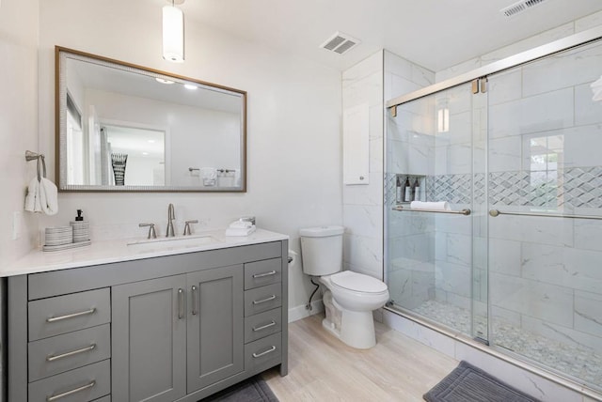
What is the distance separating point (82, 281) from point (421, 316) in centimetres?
228

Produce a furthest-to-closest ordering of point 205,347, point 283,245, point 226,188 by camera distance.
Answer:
point 226,188, point 283,245, point 205,347

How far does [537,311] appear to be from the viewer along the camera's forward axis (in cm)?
202

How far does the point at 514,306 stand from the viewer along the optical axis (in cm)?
210

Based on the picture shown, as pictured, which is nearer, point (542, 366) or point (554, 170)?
point (542, 366)

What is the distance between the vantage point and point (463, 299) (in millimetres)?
2209

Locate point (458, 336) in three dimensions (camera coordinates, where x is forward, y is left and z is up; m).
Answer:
(1.85, -1.11, -0.96)

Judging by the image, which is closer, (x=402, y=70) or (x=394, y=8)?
(x=394, y=8)

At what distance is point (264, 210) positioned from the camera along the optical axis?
2.21 meters

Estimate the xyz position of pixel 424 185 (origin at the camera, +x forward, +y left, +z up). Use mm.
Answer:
(2535, -1191, 149)

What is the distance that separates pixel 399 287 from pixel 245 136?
6.16 feet

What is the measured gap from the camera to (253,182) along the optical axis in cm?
215

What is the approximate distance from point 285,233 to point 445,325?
144cm

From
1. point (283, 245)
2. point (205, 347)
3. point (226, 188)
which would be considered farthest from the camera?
point (226, 188)

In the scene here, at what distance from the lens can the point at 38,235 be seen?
1.41m

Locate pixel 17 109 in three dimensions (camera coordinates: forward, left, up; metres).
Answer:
(1.18, 1.27, 0.41)

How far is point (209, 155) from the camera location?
6.39 ft

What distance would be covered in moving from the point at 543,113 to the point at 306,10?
6.25ft

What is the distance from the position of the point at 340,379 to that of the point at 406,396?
0.38m

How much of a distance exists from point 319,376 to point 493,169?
2018 mm

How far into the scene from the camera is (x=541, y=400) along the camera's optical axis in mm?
1456

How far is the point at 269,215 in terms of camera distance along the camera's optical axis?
7.33 feet

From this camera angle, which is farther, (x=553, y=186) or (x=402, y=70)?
(x=402, y=70)
